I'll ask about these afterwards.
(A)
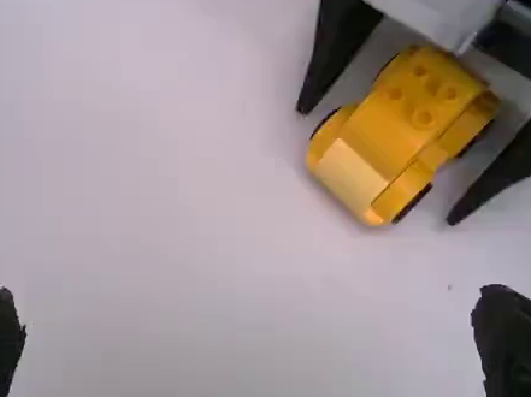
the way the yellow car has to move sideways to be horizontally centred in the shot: left.
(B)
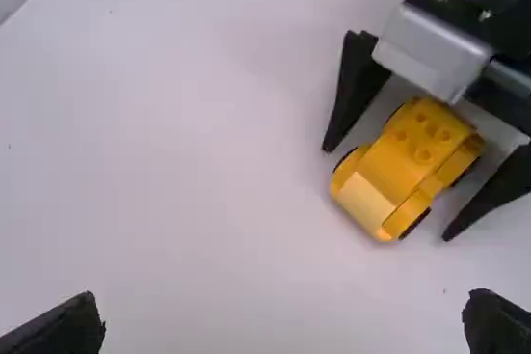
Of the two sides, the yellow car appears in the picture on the right.
